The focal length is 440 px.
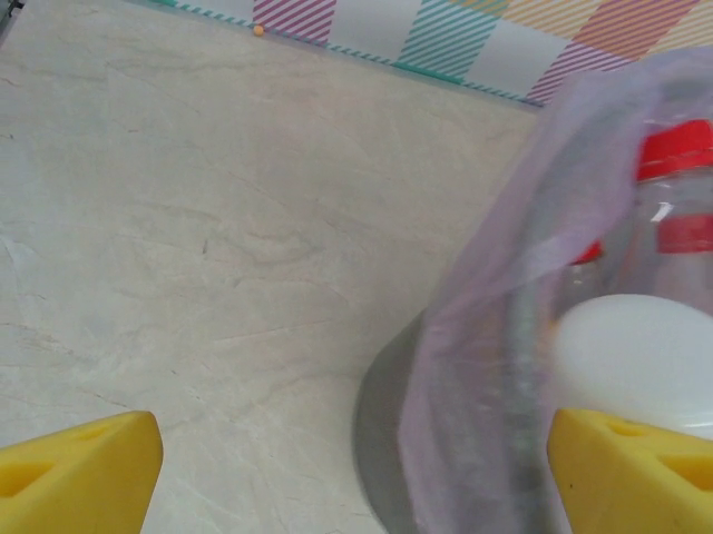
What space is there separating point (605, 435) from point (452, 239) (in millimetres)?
382

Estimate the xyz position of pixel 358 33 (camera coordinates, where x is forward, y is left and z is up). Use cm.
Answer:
(49.9, -0.9, 27.0)

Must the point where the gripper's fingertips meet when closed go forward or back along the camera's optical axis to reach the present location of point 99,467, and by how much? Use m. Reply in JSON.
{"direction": "back", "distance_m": 0.021}

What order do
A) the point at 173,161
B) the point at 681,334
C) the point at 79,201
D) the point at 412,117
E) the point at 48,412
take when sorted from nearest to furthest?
1. the point at 681,334
2. the point at 48,412
3. the point at 79,201
4. the point at 173,161
5. the point at 412,117

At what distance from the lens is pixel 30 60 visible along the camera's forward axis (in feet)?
1.33

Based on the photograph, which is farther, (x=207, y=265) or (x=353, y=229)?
(x=353, y=229)

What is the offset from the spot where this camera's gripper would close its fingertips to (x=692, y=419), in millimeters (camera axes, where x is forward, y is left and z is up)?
(11, -82, -1)

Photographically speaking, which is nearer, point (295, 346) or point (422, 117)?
point (295, 346)

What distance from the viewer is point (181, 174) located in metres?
0.40

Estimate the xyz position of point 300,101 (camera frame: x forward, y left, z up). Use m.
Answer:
(0.462, 0.053, 0.177)

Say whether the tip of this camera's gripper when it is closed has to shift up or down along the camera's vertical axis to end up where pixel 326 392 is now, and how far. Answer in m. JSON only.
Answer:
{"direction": "down", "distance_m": 0.068}

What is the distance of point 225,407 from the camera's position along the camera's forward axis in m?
0.34

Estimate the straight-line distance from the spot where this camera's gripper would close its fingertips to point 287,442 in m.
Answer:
0.28

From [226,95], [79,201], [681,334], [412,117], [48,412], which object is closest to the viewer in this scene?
[681,334]

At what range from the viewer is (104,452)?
74mm

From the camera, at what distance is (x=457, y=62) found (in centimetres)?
52.3

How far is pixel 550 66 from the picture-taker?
1.690 ft

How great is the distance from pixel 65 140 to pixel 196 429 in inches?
10.99

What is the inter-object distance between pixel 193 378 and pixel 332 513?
15.0 centimetres

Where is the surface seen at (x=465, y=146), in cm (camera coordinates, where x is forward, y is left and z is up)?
(49.5, -13.0, 13.9)

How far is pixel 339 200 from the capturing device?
0.43 meters

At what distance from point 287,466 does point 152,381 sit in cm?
12.4

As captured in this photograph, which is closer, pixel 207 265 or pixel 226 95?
pixel 207 265

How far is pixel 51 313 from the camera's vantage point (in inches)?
13.21

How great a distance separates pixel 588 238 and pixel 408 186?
316mm

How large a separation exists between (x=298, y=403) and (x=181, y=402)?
0.297 feet

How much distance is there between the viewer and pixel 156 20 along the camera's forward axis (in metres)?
0.46
